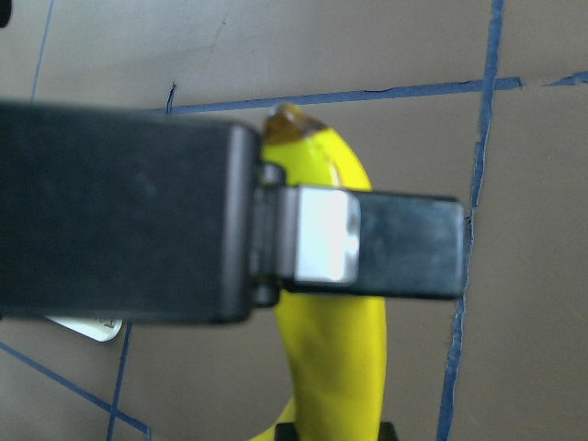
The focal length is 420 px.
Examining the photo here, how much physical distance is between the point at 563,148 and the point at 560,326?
129mm

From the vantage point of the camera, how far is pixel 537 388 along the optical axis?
11.85 inches

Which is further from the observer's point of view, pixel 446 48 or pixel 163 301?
pixel 446 48

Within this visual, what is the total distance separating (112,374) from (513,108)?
548 mm

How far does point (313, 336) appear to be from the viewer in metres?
0.11

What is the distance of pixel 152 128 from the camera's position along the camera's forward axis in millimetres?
68

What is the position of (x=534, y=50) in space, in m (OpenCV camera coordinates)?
(0.188, -0.133, 0.333)

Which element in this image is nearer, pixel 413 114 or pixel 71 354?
pixel 413 114

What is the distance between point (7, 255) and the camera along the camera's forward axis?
65 mm

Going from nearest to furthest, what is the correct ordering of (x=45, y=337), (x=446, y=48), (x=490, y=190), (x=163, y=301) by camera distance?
(x=163, y=301) → (x=490, y=190) → (x=446, y=48) → (x=45, y=337)

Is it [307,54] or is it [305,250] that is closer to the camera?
[305,250]

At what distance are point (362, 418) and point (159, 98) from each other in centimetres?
55.6

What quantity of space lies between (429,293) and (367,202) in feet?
0.08

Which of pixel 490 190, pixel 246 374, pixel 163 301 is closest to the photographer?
pixel 163 301

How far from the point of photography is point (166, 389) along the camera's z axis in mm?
497

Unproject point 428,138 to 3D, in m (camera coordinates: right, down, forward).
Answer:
(0.116, -0.070, 0.370)

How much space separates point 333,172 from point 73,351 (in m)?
0.63

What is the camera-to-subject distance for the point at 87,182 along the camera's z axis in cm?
6.6

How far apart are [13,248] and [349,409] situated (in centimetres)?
9.0

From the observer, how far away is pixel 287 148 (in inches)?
4.15

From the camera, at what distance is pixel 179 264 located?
6.9 cm

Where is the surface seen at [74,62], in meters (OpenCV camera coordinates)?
(-0.378, -0.270, 0.727)

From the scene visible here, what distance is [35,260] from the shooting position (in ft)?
0.21
